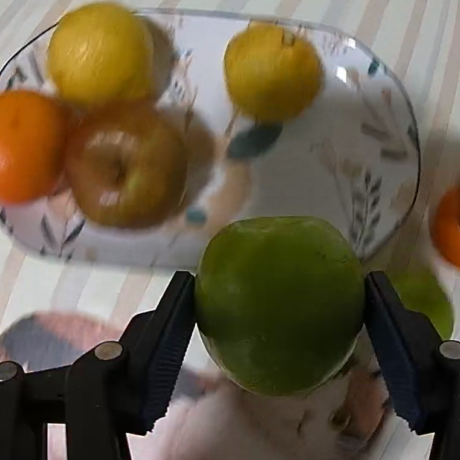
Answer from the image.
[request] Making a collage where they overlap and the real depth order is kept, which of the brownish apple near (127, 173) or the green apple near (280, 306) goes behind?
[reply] The brownish apple.
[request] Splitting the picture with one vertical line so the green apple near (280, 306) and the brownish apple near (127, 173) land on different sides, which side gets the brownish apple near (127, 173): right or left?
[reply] Left.
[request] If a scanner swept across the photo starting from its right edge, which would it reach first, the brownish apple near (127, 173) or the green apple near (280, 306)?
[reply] The green apple.
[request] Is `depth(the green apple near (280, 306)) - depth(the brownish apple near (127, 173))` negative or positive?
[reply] Negative.
